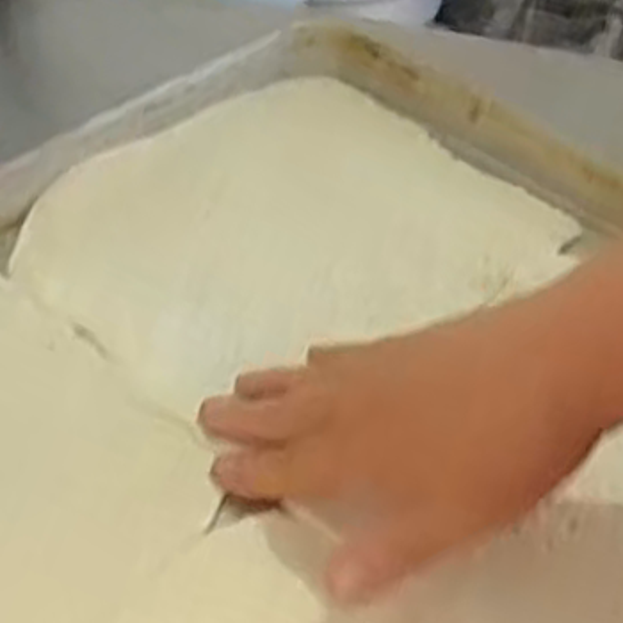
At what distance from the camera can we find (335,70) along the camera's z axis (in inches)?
25.50

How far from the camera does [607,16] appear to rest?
6.071 feet

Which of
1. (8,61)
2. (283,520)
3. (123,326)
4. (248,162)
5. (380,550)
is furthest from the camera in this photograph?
(8,61)

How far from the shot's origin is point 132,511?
0.465 metres

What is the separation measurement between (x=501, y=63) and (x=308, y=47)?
0.959 feet

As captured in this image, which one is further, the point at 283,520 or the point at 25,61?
the point at 25,61

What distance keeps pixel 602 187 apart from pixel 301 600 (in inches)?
9.27

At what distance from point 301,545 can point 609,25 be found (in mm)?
1561

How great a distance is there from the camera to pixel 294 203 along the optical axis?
58.0cm

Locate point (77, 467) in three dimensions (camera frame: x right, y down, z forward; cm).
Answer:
(-8.6, 5.8, 48.1)

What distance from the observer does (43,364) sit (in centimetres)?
51.7

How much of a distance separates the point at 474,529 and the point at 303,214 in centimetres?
22.3

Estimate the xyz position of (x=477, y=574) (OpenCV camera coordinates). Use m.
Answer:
(0.057, 0.090, 0.429)

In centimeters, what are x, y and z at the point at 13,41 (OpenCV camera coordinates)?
(-23.1, -21.1, 100.1)

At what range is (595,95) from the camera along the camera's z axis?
903mm

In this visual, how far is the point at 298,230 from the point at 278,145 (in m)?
0.059

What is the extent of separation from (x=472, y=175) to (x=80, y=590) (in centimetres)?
26.5

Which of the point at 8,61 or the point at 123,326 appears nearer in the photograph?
the point at 123,326

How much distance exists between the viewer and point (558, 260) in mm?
534

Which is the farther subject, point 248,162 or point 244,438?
point 248,162

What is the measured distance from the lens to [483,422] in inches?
15.12

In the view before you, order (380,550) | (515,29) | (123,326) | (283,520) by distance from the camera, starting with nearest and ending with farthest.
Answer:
1. (380,550)
2. (283,520)
3. (123,326)
4. (515,29)

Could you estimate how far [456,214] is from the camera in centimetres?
57.1
